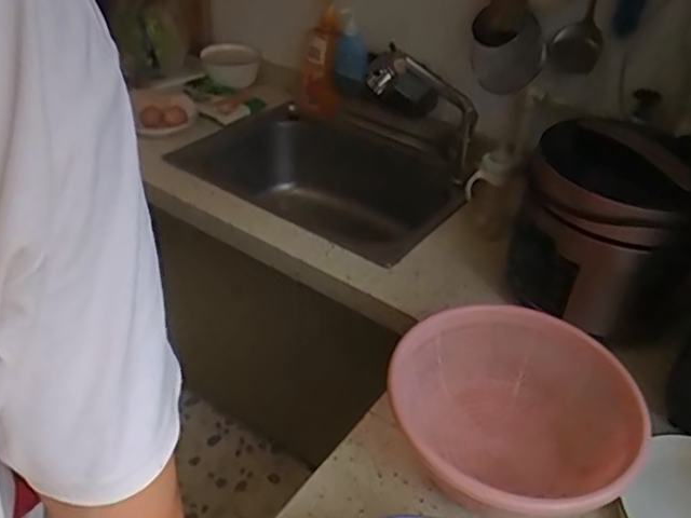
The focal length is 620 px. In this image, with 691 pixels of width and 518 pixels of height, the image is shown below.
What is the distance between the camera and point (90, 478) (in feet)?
1.14

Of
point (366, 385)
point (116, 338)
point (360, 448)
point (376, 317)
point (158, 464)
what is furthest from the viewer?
point (366, 385)

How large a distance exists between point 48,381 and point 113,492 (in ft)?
0.29

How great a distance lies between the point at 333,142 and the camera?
1.46 m

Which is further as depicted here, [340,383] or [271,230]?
[340,383]

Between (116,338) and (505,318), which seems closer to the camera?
(116,338)

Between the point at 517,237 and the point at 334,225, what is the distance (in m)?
0.52

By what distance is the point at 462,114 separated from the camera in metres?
1.19

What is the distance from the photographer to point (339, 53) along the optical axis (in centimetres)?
133.4

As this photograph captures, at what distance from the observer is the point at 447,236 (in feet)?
3.57

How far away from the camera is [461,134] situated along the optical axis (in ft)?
3.96

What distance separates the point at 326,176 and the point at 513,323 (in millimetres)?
785

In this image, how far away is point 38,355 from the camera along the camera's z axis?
29.6cm

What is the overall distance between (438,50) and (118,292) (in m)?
1.01

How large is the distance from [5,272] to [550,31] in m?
0.98

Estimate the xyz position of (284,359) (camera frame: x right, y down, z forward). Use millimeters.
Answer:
(-143, 239, 1479)

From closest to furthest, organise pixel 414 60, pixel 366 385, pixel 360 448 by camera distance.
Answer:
pixel 360 448 < pixel 414 60 < pixel 366 385

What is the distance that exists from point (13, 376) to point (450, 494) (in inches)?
21.10

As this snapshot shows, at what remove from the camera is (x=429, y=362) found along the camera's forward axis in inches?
31.14

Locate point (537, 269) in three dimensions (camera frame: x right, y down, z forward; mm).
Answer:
(289, 15, 921)

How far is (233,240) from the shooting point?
1.11 metres

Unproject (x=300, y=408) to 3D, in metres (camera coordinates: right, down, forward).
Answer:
(-0.106, 0.357, 1.489)

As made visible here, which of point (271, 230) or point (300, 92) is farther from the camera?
point (300, 92)
